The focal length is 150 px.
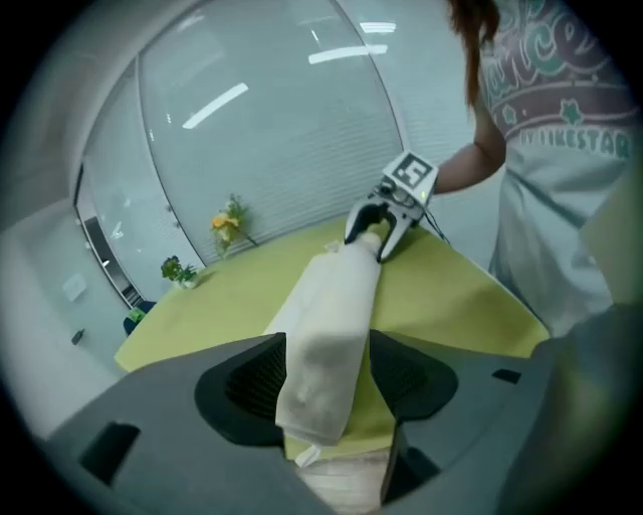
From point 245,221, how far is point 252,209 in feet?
0.212

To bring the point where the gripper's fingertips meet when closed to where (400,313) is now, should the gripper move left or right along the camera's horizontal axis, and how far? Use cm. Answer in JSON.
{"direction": "right", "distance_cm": 8.3}

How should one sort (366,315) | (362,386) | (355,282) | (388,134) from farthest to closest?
(388,134)
(355,282)
(366,315)
(362,386)

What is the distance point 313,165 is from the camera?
0.512 m

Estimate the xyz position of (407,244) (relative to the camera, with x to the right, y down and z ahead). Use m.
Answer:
(0.164, -0.025, 0.289)

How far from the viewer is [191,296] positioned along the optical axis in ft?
1.427

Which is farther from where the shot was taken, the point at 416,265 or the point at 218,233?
the point at 218,233

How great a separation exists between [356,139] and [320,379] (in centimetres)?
65.4

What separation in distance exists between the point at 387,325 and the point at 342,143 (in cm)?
58.2

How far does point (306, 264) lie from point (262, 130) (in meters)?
0.527

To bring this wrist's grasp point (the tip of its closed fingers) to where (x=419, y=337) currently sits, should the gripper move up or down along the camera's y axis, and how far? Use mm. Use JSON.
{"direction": "down", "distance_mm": 34}

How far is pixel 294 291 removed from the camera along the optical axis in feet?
0.883

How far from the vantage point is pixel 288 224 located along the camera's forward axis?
0.617 meters

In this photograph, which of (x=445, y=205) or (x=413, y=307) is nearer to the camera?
(x=413, y=307)

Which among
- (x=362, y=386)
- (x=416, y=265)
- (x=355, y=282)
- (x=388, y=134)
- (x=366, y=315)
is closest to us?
(x=362, y=386)

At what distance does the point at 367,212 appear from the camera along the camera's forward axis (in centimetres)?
28.2

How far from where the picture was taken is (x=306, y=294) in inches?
9.69

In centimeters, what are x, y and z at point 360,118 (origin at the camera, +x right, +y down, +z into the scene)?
(11.9, -50.0, 42.7)

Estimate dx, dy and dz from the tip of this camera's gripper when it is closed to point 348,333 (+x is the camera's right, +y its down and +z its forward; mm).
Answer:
(14, 26, 38)

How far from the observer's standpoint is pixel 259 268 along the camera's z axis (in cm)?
43.1

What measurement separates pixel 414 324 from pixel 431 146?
684 mm

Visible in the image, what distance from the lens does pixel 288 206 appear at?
0.582 metres

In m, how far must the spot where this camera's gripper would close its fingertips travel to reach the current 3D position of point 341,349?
0.048

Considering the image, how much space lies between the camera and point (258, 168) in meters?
0.506

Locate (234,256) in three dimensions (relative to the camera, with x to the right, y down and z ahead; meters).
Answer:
(-0.427, -0.001, 0.638)

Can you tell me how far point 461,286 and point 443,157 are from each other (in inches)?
24.68

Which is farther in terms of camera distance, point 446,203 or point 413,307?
point 446,203
